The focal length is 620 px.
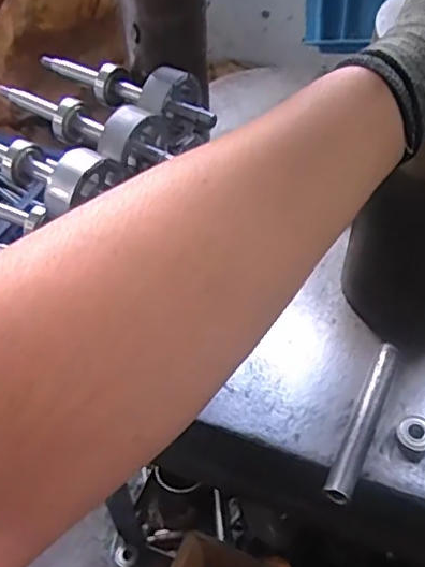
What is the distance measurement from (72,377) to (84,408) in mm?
12

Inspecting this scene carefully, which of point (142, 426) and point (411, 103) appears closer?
point (142, 426)

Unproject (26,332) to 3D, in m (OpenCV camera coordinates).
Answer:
(-0.056, 0.015, 0.187)

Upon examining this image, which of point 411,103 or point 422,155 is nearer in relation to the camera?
point 411,103

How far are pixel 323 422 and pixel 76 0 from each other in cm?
86.8

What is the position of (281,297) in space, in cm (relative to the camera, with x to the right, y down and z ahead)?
(3.0, 0.6, 27.1)

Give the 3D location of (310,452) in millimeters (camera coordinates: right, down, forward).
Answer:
(77, 133, 485)

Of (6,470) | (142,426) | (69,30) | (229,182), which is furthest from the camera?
(69,30)

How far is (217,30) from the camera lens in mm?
1125

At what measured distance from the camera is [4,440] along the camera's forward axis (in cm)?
18.9

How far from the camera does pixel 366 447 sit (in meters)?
0.466

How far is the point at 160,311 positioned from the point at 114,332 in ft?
0.061

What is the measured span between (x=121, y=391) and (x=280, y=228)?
94 mm

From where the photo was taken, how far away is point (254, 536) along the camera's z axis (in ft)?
2.690

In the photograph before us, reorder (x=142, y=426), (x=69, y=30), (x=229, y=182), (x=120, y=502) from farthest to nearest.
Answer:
1. (x=69, y=30)
2. (x=120, y=502)
3. (x=229, y=182)
4. (x=142, y=426)

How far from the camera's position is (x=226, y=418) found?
0.501 meters

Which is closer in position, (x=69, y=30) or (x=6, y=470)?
(x=6, y=470)

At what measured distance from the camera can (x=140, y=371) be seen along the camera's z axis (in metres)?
0.206

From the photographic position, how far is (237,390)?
1.695 ft

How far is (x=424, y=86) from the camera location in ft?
0.933

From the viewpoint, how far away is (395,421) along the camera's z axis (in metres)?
0.490

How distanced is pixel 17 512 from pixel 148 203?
11.3 centimetres

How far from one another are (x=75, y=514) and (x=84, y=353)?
68 mm
